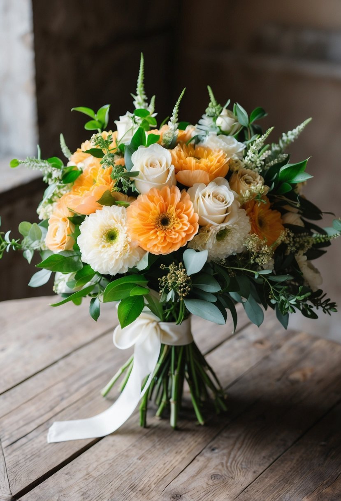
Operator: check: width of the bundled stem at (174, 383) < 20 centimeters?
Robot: yes
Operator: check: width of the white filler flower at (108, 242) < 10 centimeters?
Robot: yes
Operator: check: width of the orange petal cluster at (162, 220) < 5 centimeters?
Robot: no
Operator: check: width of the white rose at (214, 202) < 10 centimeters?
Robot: yes
